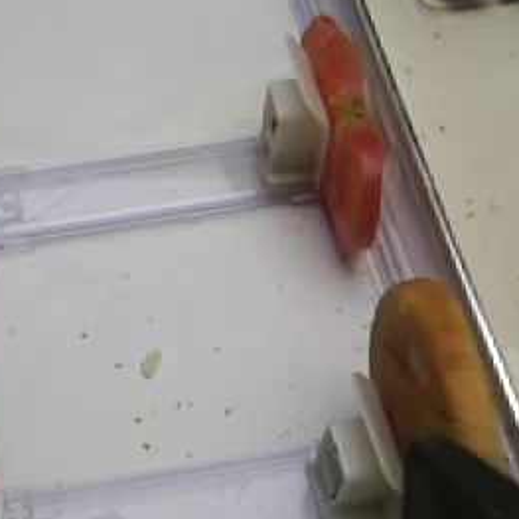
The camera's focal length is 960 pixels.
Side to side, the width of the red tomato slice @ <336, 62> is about 2 centimetres.
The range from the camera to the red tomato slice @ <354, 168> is 34 centimetres.
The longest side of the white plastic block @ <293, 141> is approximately 4 centimetres.
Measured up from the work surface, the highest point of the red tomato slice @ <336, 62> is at 6 centimetres.
